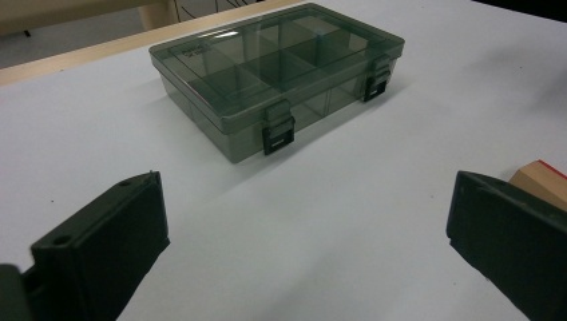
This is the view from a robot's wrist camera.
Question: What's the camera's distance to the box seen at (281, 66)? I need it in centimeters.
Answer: 27.0 centimeters

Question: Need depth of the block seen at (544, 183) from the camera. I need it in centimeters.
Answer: 19.1 centimeters

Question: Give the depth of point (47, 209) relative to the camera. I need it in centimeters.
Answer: 19.0 centimeters

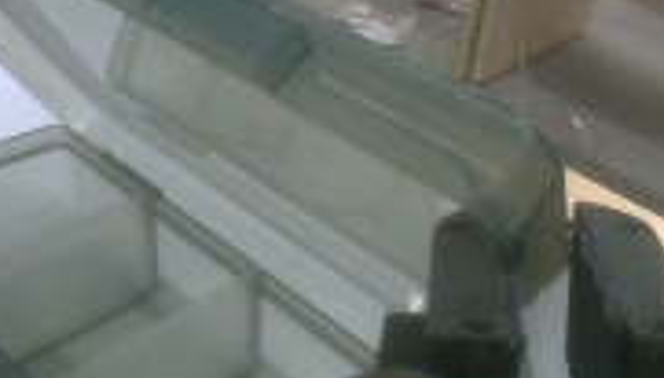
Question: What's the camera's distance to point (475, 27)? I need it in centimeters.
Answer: 177.9 centimeters

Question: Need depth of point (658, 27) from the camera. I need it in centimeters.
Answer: 230.8 centimeters

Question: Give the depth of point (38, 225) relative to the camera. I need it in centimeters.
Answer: 28.5 centimeters

